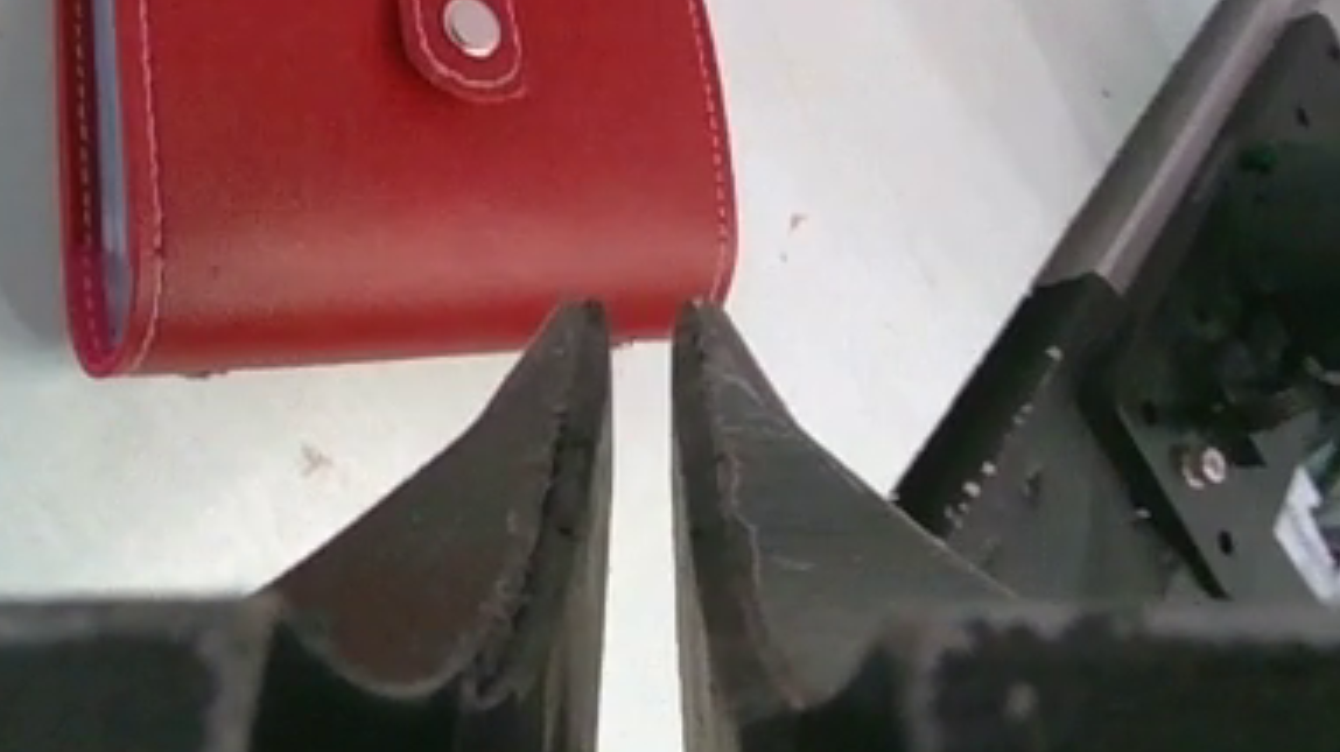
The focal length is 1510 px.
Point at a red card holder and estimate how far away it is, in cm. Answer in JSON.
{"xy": [393, 138], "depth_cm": 21.3}
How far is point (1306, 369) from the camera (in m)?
0.39
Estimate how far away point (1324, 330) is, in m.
0.38
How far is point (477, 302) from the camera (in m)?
0.22
